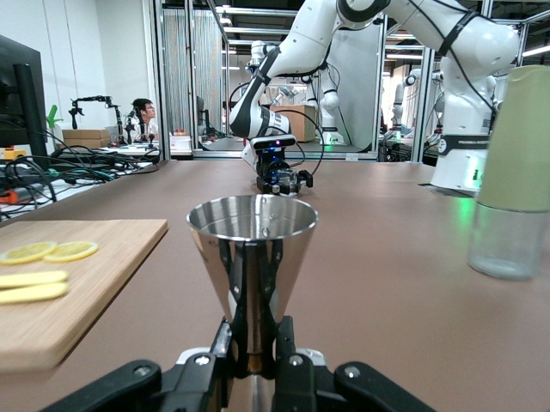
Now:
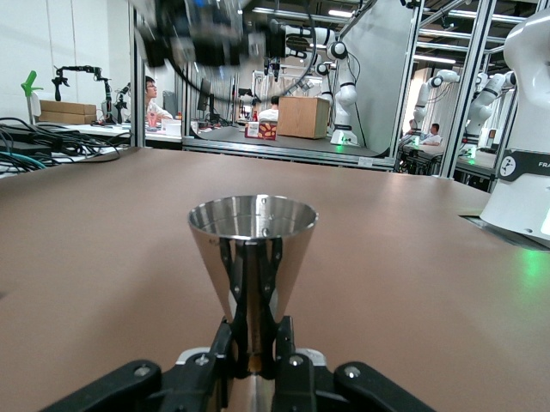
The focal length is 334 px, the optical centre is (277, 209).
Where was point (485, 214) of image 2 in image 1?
[433, 180]
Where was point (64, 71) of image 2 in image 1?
[79, 102]
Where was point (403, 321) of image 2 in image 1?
[370, 226]
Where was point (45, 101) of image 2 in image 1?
[66, 130]
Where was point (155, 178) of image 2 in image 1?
[196, 179]
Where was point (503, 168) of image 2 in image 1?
[439, 147]
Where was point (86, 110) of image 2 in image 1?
[101, 134]
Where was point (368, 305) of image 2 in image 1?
[352, 223]
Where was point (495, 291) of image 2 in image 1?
[425, 215]
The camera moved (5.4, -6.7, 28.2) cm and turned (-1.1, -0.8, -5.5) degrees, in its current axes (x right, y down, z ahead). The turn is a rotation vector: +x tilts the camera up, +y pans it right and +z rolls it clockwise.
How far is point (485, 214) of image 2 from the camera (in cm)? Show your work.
Match in image 1: (433, 180)
Lens distortion: small
Without the rotation = (433, 180) rotated by (1.1, 0.8, 5.5) degrees = (441, 189)
Shift in x = 441 - 485 = -44 px
Pixels from centre = 441 - 277 = 164 px
Depth = (focal length × move right - pixels from centre × move ahead) / shift = (334 × 5.4 - 164 × 28.2) / (-44) = (1803.6 - 4624.8) / (-44) = -2821.2 / (-44) = 64.1 cm
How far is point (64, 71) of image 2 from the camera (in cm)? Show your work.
Match in image 1: (79, 102)
Lens distortion: small
Without the rotation = (79, 102) rotated by (1.1, 0.8, 5.5) degrees = (95, 77)
Shift in x = 95 - 64 = 31 px
Pixels from centre = 95 - 277 = -182 px
Depth = (focal length × move right - pixels from centre × move ahead) / shift = (334 × 5.4 - (-182) × 28.2) / 31 = (1803.6 - (-5132.4)) / 31 = 6936 / 31 = 223.7 cm
